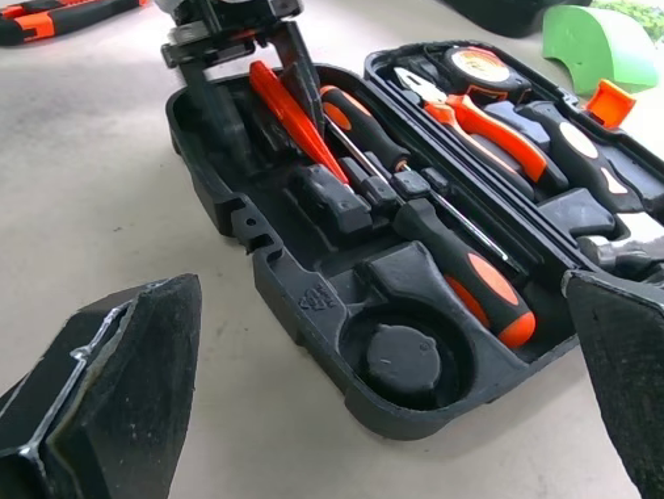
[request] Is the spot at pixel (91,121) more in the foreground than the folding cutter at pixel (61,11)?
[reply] Yes
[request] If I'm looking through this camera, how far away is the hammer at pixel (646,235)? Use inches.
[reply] 12.0 inches
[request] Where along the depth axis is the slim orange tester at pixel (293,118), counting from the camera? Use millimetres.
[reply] 292 millimetres
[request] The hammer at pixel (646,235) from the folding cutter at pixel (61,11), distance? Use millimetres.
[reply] 418 millimetres
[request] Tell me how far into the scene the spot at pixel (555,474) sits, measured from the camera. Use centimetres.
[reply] 21.2 centimetres
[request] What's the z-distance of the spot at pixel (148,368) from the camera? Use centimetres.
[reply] 7.3 centimetres
